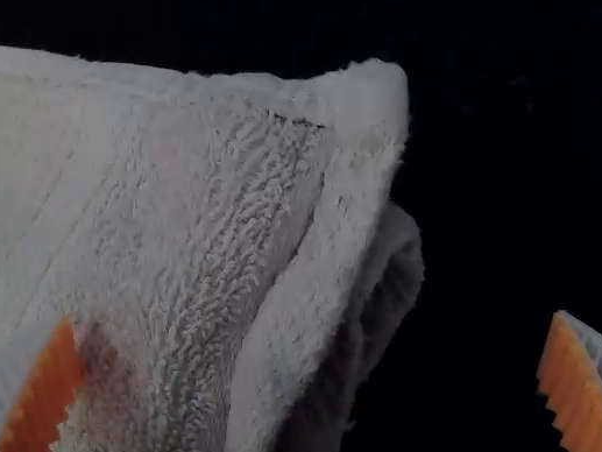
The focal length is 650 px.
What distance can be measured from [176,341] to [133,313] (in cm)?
1.3

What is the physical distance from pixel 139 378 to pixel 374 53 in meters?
0.090

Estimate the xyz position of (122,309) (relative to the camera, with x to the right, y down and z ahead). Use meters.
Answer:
(-0.039, 0.018, 0.134)

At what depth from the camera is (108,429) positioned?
131 millimetres

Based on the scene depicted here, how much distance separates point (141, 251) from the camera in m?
0.136

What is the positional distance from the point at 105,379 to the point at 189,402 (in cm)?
2.2

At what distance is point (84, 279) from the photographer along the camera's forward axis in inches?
5.54

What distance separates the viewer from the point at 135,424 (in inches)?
5.02

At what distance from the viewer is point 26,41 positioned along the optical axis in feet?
0.693

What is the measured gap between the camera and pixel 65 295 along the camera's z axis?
5.59 inches

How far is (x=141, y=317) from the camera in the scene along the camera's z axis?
0.132 metres

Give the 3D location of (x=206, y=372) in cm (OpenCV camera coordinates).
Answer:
(-1.9, 2.9, 12.6)

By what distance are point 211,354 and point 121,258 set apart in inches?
1.21

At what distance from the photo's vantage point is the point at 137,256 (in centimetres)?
13.6

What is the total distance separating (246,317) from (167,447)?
3.3cm

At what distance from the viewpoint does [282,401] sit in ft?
0.372

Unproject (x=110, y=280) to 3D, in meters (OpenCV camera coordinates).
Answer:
(-0.042, 0.012, 0.138)
